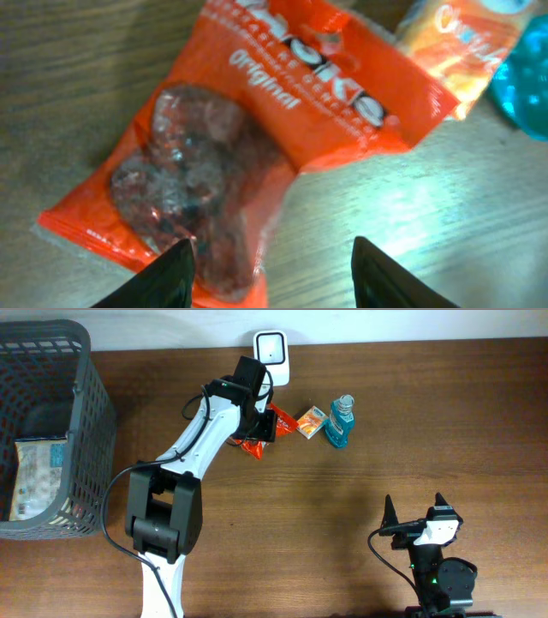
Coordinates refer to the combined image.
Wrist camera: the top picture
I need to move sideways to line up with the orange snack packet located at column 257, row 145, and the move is 6 mm left.
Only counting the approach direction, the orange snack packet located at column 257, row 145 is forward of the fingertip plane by 29 mm.
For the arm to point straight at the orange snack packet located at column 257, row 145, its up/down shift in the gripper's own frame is 27 mm up.
